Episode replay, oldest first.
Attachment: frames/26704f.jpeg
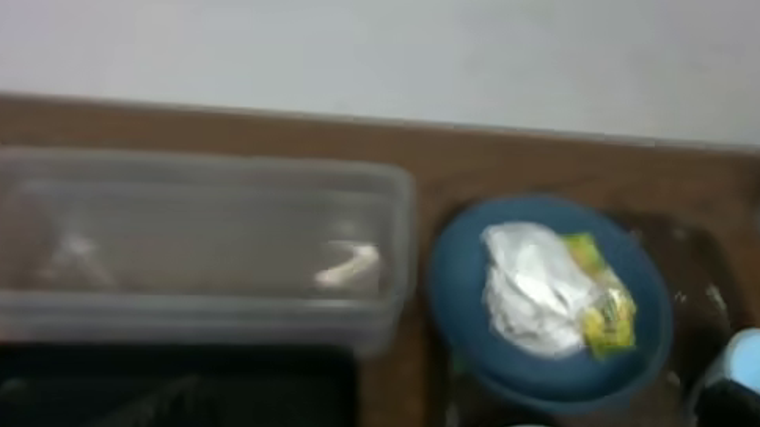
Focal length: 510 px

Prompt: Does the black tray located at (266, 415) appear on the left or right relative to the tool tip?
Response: left

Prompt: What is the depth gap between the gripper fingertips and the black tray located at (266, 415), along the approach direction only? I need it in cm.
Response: 20.4 cm

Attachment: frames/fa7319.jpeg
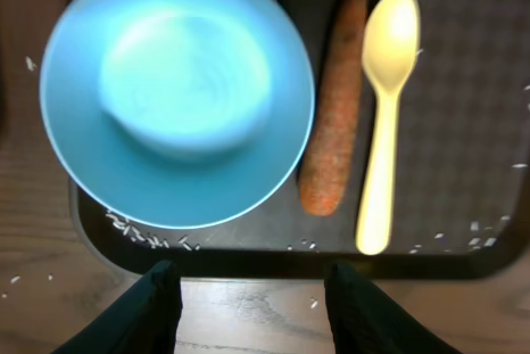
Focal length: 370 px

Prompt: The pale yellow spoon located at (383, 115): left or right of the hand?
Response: right

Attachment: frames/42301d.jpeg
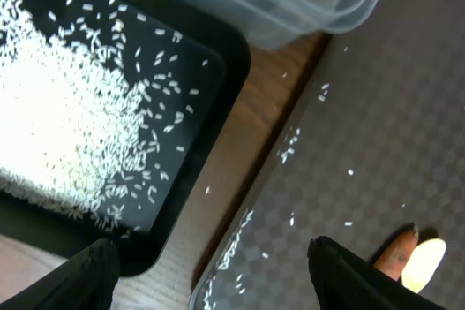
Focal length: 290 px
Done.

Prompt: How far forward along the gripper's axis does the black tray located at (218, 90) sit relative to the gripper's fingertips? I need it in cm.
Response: 15.4 cm

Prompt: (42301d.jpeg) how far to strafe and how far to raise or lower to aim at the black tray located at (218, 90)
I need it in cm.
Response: right 0.6 cm and up 1.6 cm

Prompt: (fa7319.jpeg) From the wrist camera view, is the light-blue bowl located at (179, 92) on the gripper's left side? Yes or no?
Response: yes

